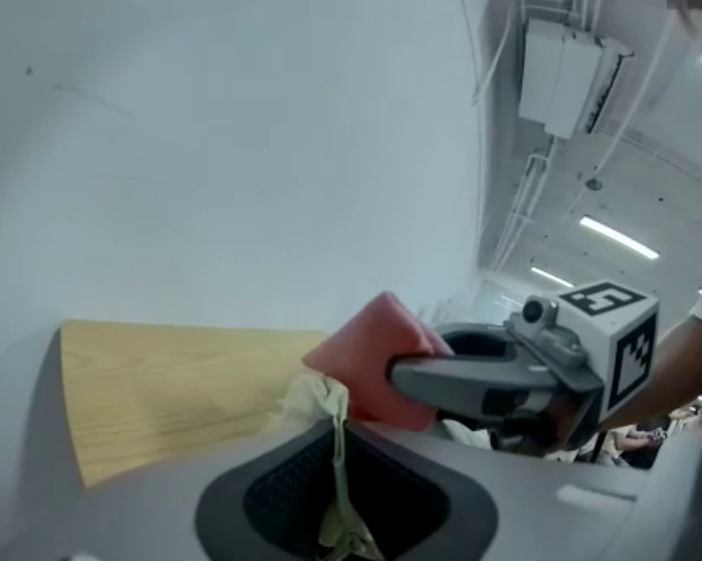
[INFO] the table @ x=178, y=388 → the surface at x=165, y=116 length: 31.3 cm
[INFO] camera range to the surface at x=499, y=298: 437.2 cm
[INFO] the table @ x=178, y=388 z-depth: 19.7 cm
